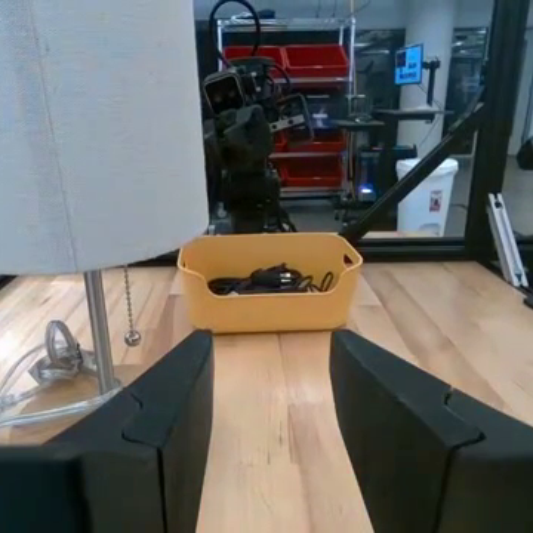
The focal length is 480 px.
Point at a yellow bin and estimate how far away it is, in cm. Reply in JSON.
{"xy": [219, 256], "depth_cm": 63.9}
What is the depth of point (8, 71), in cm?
20.8
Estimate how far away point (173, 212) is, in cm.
26.2
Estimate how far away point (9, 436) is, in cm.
36.3
